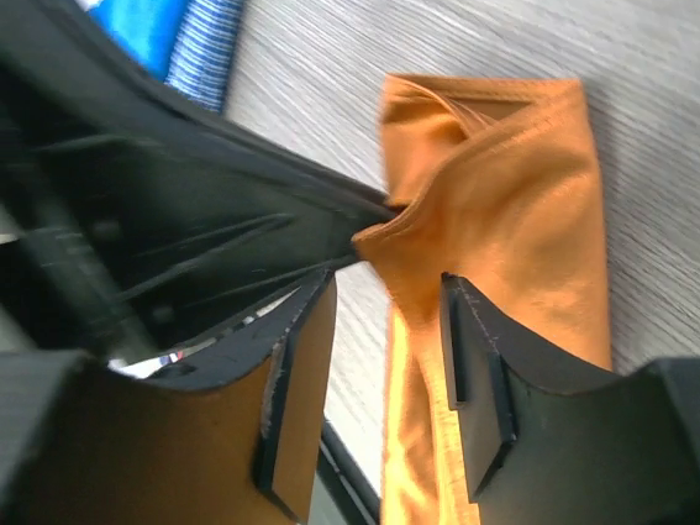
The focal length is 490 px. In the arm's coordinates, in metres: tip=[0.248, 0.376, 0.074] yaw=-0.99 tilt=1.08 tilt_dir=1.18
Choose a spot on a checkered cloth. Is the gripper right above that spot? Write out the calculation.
Checkered cloth: pixel (201, 56)
Spot straight below the gripper: (408, 282)
Gap right in the image ~ -0.209 m
Gap up in the image ~ 0.118 m
Image right, in the arm's axes = (cos(yaw), sin(yaw)) = (cos(-0.99), sin(-0.99)) = (0.549, -0.836)
Image up, in the arm's axes = (-sin(yaw), cos(yaw)) = (0.836, 0.549)
Move = gap right * image right + gap up * image up = -0.209 * (0.549, -0.836) + 0.118 * (0.836, 0.549) = (-0.016, 0.240) m
Target = tip + move = (0.248, 0.376) + (-0.016, 0.240) = (0.232, 0.616) m
Length of the move = sqrt((-0.016)**2 + 0.240**2) = 0.241 m
Lined up (within 0.02 m)? 0.241 >= 0.02, so no
